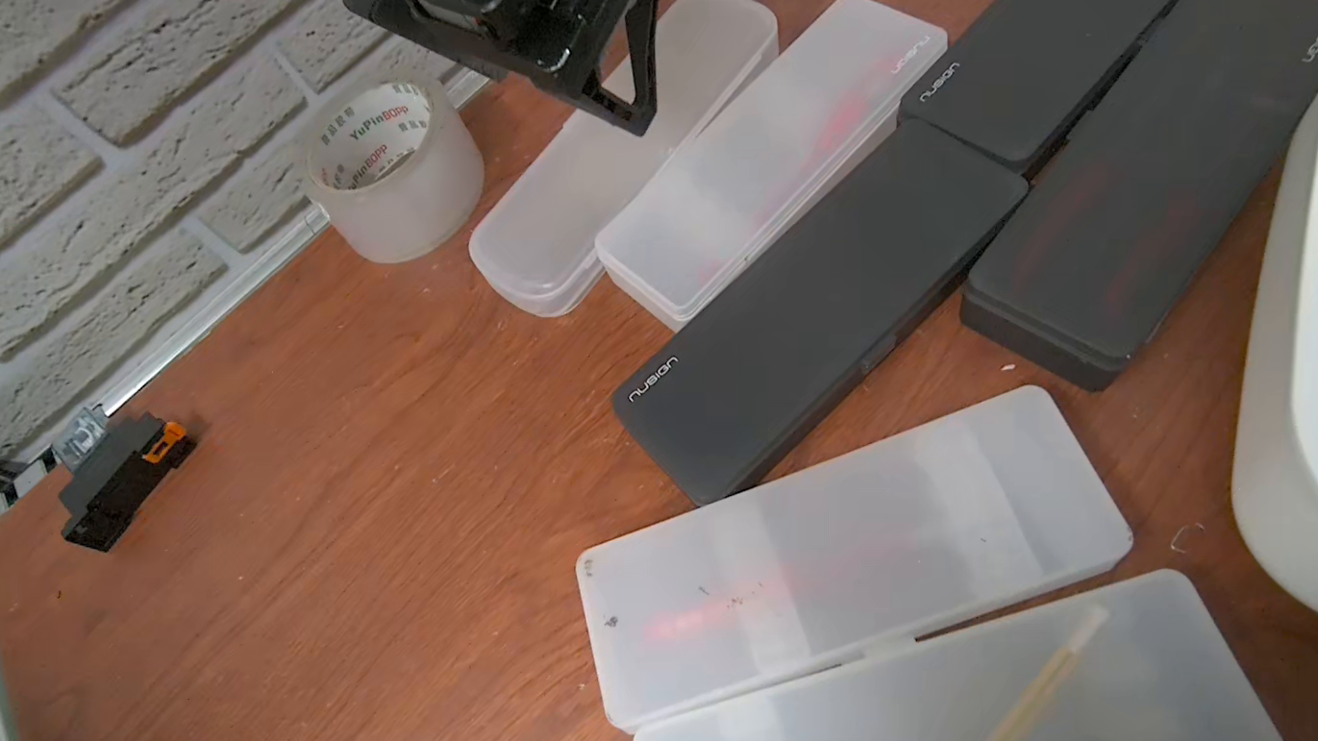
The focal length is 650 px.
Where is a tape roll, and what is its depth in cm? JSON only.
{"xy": [428, 162], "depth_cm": 36.4}
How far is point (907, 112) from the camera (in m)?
0.308
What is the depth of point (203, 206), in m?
0.438
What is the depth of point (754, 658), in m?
0.240
